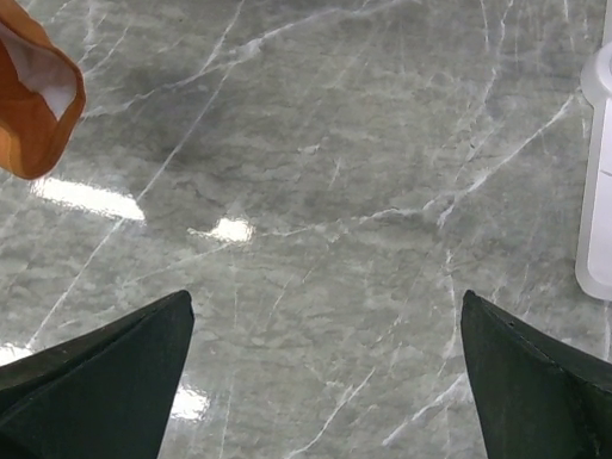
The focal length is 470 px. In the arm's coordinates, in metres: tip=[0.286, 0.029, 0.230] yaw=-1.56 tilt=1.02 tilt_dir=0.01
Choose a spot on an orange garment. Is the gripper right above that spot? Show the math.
Orange garment: at (17, 92)
Going straight down, the gripper lands at: (339, 308)
Gap right in the picture ≈ -0.198 m
Gap up in the picture ≈ 0.132 m
Picture right, in the arm's axes = (cos(yaw), sin(yaw)) = (cos(-1.56), sin(-1.56)) = (0.011, -1.000)
Picture up, in the arm's axes = (-sin(yaw), cos(yaw)) = (1.000, 0.011)
Move = gap right · picture right + gap up · picture up = -0.198 · (0.011, -1.000) + 0.132 · (1.000, 0.011) = (0.130, 0.199) m
Goal = tip + move = (0.286, 0.029) + (0.130, 0.199) = (0.416, 0.228) m
Distance to move = √(0.130² + 0.199²) = 0.238 m
Lined up (within 0.02 m)? 0.238 ≥ 0.02, so no
